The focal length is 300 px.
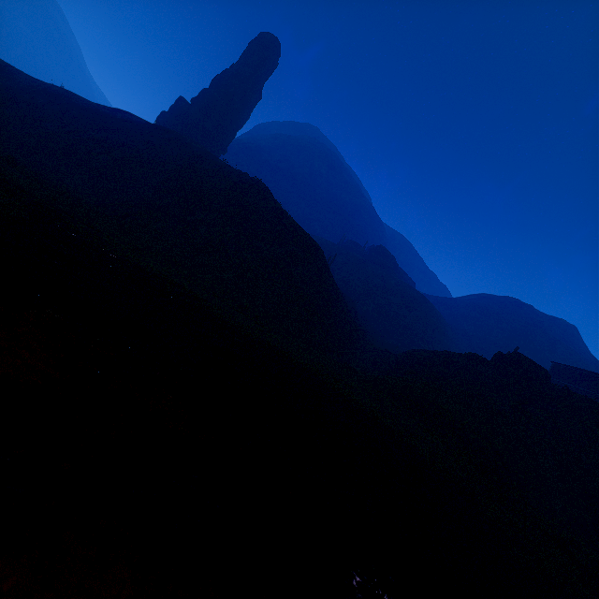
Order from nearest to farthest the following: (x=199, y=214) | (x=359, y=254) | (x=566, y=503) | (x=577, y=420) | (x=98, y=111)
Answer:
1. (x=566, y=503)
2. (x=577, y=420)
3. (x=199, y=214)
4. (x=98, y=111)
5. (x=359, y=254)

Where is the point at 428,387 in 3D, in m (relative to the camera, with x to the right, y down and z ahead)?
(9.16, 6.29, 21.31)

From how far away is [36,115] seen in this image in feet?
98.4

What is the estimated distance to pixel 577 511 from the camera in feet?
50.2

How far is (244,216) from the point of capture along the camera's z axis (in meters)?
30.0

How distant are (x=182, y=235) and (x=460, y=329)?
69095 millimetres

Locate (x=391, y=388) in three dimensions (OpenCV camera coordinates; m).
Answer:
(5.87, 5.69, 19.08)

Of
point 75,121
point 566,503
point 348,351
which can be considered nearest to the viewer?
point 566,503

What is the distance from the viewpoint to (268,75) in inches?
2287

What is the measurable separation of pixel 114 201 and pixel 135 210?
10.1 ft

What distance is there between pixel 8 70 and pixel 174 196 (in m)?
28.9

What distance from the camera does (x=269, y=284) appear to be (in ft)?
84.6

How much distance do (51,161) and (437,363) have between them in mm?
39574

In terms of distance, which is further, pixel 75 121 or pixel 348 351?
pixel 75 121

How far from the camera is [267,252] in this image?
1085 inches

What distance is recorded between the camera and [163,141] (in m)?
36.9

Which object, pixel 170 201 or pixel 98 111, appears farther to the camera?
pixel 98 111

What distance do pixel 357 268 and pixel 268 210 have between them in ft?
110

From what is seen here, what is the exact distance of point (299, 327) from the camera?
25.3 m

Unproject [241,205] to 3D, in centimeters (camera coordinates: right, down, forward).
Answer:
(-595, -957, 3048)

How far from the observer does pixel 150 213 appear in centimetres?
2417

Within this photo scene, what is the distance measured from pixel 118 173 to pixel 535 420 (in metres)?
40.5

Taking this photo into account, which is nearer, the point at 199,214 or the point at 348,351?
the point at 199,214
